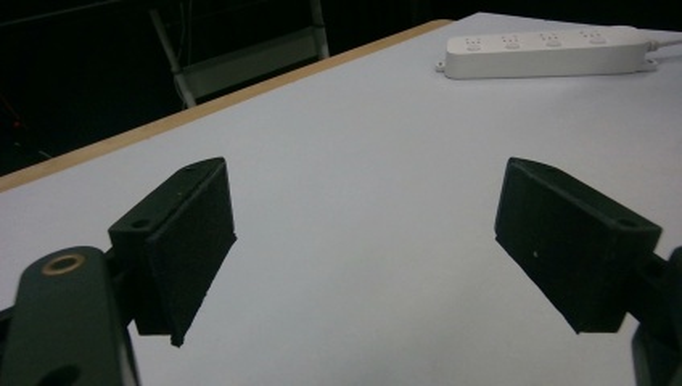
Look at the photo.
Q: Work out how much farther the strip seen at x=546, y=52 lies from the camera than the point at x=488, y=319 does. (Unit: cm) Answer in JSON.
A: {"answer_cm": 20}
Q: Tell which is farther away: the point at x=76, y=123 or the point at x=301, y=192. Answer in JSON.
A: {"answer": "point at x=76, y=123"}
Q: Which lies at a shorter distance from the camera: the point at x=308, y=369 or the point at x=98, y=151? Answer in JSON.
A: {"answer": "point at x=308, y=369"}
